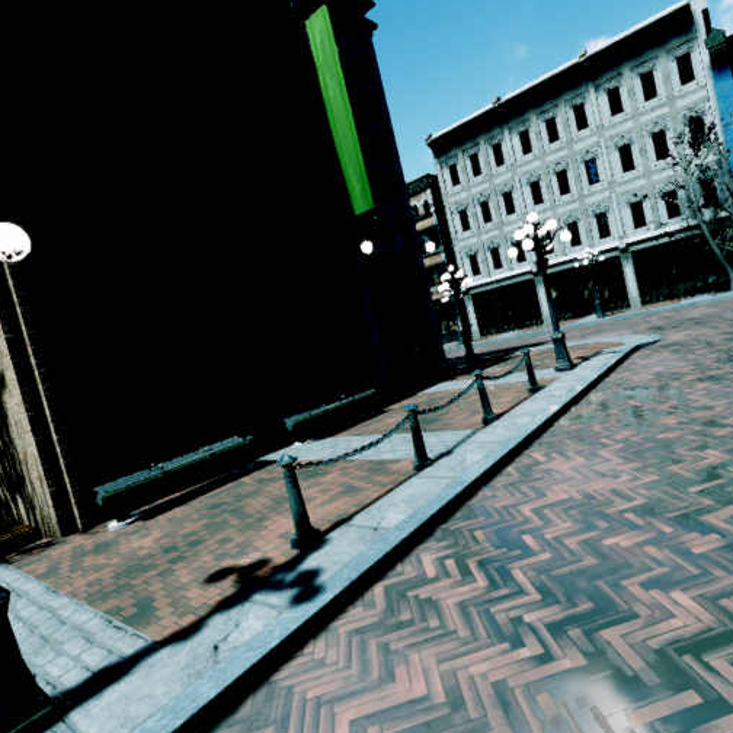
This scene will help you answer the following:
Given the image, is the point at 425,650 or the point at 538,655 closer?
the point at 538,655

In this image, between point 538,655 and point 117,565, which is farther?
point 117,565

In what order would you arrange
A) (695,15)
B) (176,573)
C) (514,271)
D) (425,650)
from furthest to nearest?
(514,271) > (695,15) > (176,573) > (425,650)

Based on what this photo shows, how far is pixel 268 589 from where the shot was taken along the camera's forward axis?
12.8 feet

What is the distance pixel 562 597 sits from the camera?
9.80 feet

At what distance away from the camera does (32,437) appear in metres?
7.22

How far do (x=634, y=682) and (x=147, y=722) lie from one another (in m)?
2.61

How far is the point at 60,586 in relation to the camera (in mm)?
5317

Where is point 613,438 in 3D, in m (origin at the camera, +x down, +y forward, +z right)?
(0.90, 5.63, 3.12)

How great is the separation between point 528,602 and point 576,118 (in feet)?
92.9

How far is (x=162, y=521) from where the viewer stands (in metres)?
6.78

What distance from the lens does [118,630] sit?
392 centimetres

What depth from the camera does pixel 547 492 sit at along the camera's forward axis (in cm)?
460

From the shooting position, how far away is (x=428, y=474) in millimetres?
5673

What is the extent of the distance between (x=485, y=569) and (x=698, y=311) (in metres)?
17.8

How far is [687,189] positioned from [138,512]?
983 inches

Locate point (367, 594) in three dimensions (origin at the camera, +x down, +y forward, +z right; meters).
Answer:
(1.77, 3.69, 0.03)

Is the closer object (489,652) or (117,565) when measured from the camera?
(489,652)

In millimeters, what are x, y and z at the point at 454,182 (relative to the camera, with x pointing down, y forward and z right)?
(-12160, 30000, 5917)

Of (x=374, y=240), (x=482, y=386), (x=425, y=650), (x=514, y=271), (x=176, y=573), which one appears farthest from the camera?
(x=514, y=271)

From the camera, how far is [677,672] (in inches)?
86.5

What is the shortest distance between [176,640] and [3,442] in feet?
22.4

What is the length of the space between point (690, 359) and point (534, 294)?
20.0m
